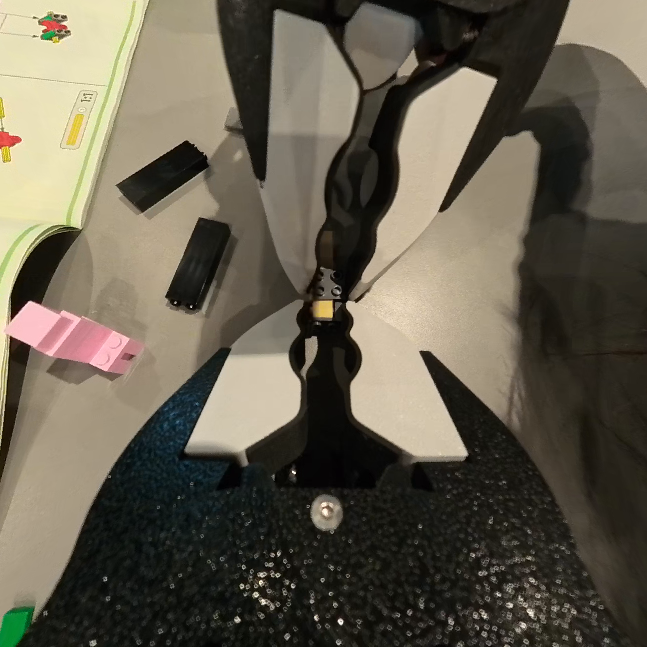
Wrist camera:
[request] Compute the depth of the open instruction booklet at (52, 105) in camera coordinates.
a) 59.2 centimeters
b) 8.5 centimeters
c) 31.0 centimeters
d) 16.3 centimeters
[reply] d
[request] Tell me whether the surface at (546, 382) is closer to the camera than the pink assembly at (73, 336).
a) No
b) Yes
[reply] a
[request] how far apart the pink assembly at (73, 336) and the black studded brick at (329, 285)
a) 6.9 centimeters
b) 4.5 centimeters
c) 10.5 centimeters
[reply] c
